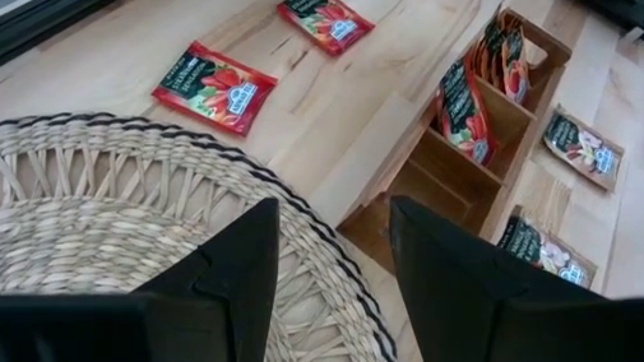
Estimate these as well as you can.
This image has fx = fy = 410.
> Measure the sideways offset of the red sachet near column 211, row 86 from the jaws. Answer in a sentence.
The lateral offset of the red sachet near column 211, row 86 from the gripper fingertips is 7.8 cm left.
> If the end effector travels 50 cm straight along where it's pointed, does it stop short of the red sachet near column 211, row 86?
No.
